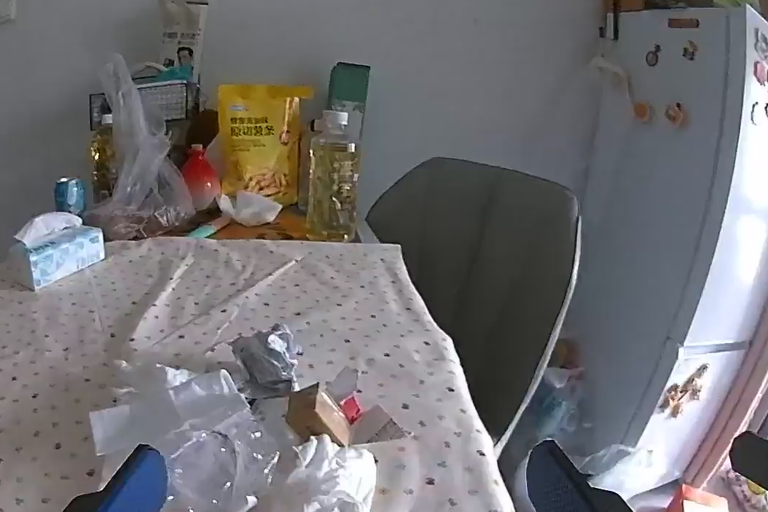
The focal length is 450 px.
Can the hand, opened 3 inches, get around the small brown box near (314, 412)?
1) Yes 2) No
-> 1
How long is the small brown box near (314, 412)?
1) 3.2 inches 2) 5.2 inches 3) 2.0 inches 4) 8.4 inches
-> 3
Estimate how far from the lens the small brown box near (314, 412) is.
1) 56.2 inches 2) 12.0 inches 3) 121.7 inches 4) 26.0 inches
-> 2
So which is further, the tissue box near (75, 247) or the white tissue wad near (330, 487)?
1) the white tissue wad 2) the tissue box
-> 2
